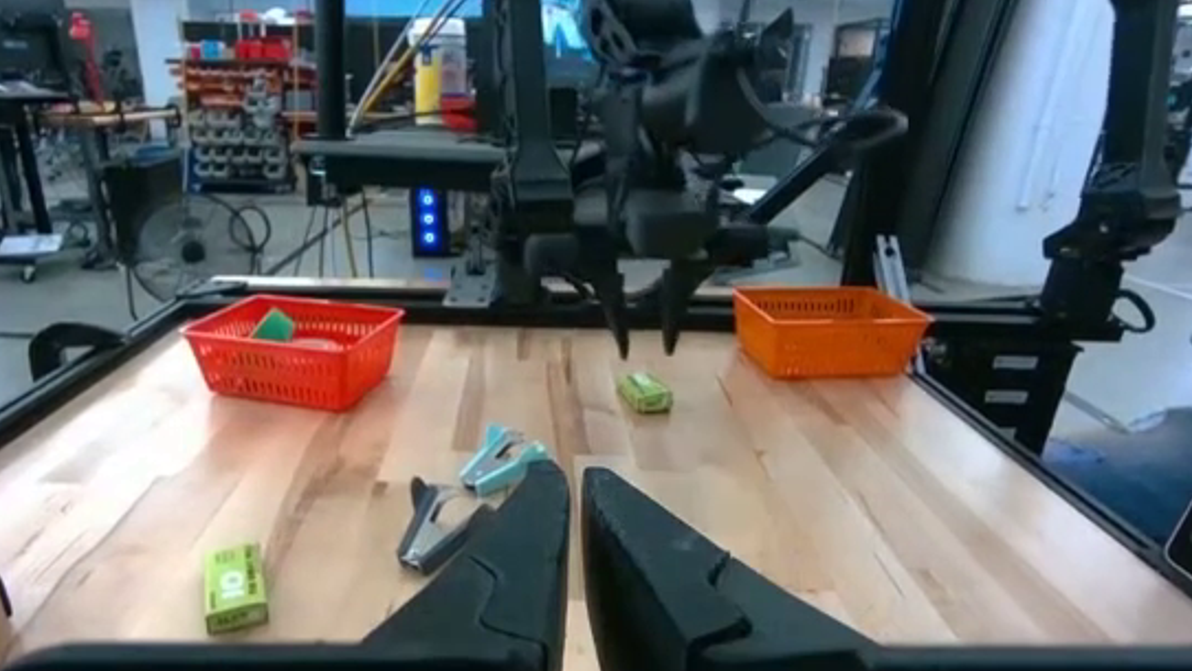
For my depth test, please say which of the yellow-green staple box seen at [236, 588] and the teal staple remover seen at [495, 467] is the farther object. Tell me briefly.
The teal staple remover, it's more distant.
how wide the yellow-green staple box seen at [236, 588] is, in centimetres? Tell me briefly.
I'd estimate 3.0 centimetres.
